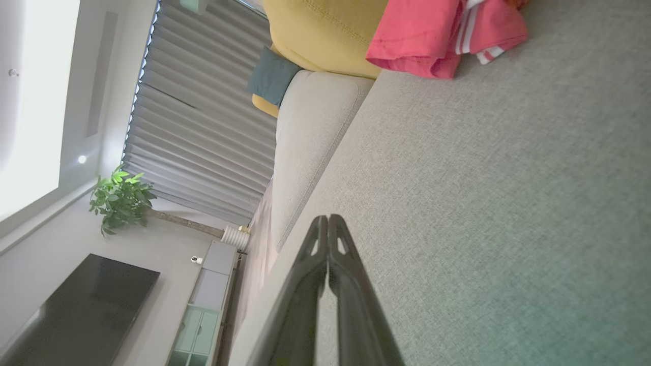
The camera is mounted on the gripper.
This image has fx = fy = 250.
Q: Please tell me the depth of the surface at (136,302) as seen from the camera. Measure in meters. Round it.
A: ~2.32 meters.
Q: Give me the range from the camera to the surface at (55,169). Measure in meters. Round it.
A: ~2.78 meters.
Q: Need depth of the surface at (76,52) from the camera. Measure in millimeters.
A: ~2384 millimeters.
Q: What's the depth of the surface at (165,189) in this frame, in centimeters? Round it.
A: ~391 centimeters.
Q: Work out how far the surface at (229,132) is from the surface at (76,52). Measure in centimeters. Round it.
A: ~176 centimeters.
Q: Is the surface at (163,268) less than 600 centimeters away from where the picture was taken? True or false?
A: True.
